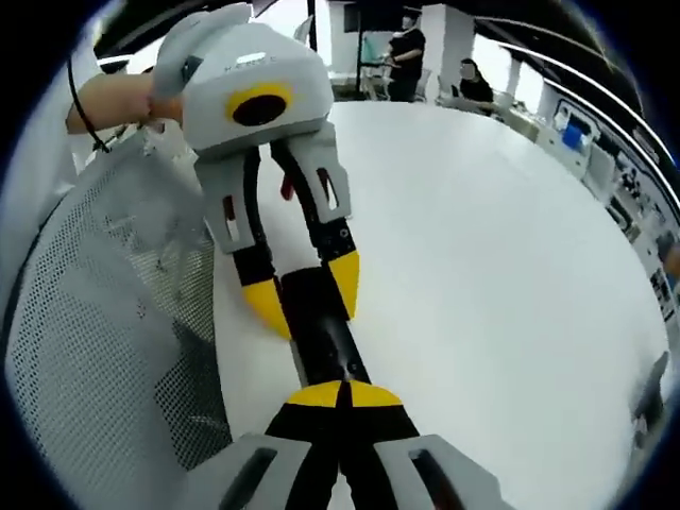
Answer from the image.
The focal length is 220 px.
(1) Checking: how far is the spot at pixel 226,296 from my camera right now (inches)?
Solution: Somewhere near 7 in.
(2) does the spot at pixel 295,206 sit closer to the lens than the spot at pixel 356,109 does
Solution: Yep.
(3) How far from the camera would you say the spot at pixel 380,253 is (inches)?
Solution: The depth is 8 in.
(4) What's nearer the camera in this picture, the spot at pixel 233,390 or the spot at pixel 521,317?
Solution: It looks like the spot at pixel 233,390 is nearer.
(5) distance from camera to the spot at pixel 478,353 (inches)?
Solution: 6 in.
